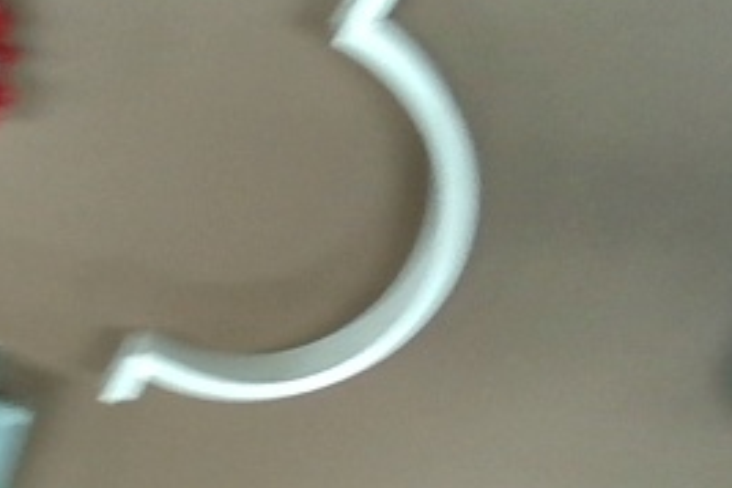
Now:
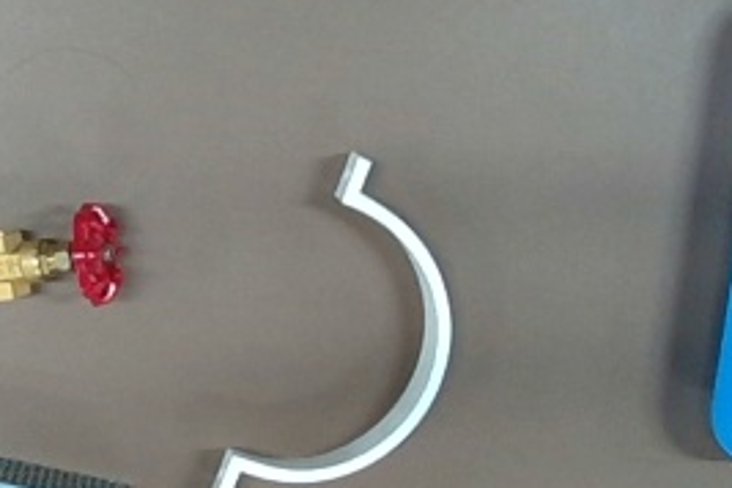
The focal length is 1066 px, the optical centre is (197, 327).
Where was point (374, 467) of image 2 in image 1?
[328, 390]
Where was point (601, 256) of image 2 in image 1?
[710, 158]
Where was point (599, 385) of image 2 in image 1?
[653, 324]
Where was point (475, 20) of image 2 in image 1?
out of view
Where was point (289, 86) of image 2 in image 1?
out of view
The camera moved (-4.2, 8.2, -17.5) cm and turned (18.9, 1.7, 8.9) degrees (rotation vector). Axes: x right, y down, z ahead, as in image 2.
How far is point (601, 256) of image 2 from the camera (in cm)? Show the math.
In image 1: (710, 158)
Lens distortion: small
Without the rotation = (710, 158) rotated by (-18.9, -1.7, -8.9) degrees = (663, 437)
Parallax in y = 437 - 256 = 181 px
Pixels from centre = 437 - 327 = 110 px
Depth = (focal length * move down - pixels from centre * move ahead) / parallax = (1066 * 8.2 - 110 * (-17.5)) / 181 = (8741.2 - (-1925)) / 181 = 10666.2 / 181 = 58.9 cm
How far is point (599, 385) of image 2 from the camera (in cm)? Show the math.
In image 1: (653, 324)
Lens distortion: small
Without the rotation = (653, 324) rotated by (-18.9, -1.7, -8.9) degrees = (657, 612)
Parallax in y = 612 - 385 = 227 px
Pixels from centre = 612 - 327 = 285 px
Depth = (focal length * move down - pixels from centre * move ahead) / parallax = (1066 * 8.2 - 285 * (-17.5)) / 227 = (8741.2 - (-4987.5)) / 227 = 13728.7 / 227 = 60.5 cm
